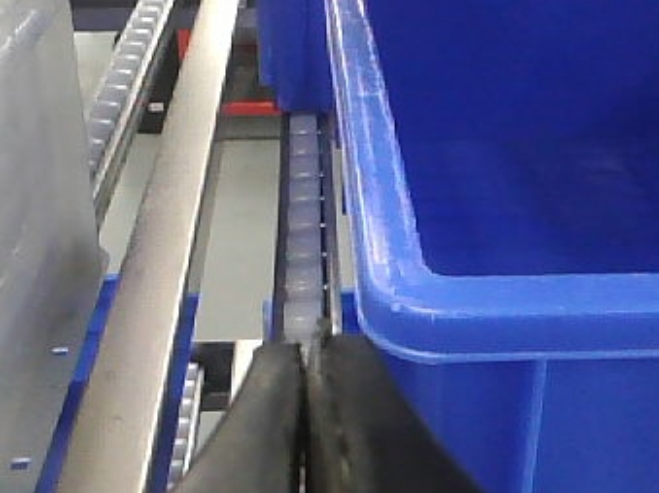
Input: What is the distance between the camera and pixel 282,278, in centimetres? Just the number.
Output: 57
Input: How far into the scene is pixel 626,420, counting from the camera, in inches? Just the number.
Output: 10
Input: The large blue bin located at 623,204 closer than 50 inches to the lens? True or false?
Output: true
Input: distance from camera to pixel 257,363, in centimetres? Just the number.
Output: 12
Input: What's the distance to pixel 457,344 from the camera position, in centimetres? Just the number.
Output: 24
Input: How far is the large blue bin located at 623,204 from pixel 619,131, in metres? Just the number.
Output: 0.10
